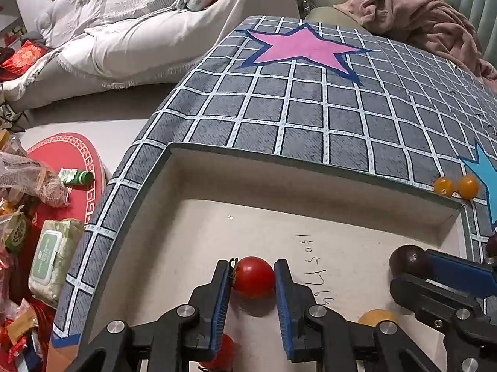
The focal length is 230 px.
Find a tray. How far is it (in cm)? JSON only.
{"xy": [207, 204], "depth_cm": 15.5}
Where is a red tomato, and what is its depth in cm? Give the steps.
Position in the image: (253, 278)
Endpoints: (251, 297), (258, 257)
Span in the image = sqrt((258 - 251)^2 + (297 - 257)^2) = 41 px
Real span ≈ 2.1 cm
Distance = focal length * real span / span in the image = 230 * 2.1 / 41 = 11.8 cm
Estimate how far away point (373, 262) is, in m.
0.13
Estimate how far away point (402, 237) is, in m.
0.14
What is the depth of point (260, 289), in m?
0.11
